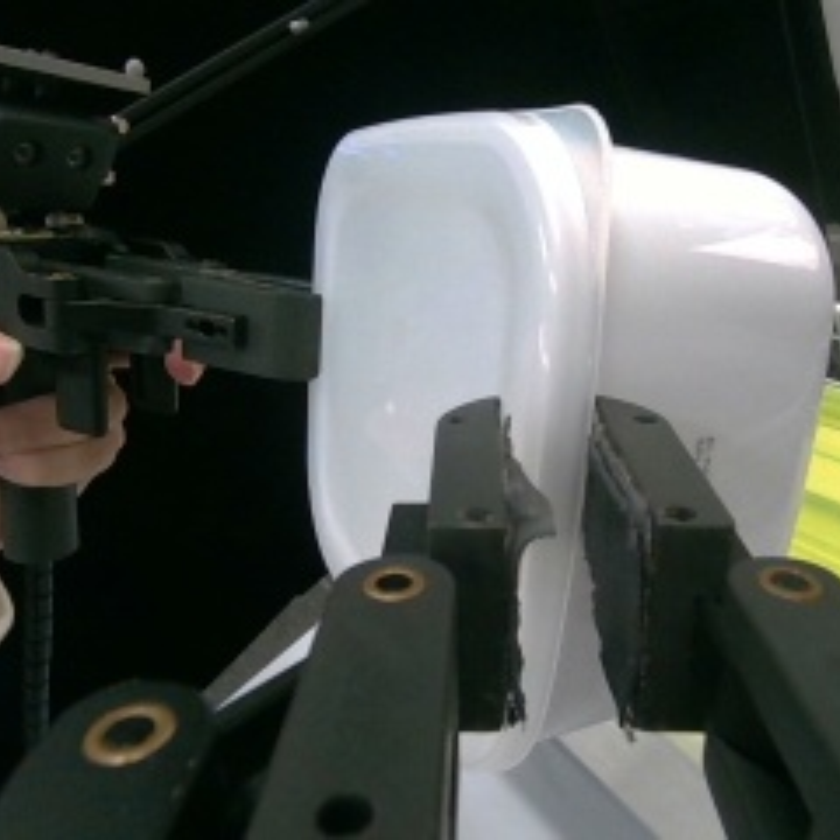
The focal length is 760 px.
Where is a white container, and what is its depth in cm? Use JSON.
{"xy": [551, 271], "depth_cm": 11.4}
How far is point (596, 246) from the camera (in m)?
0.118
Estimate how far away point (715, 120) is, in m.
1.374
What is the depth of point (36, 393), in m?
0.245
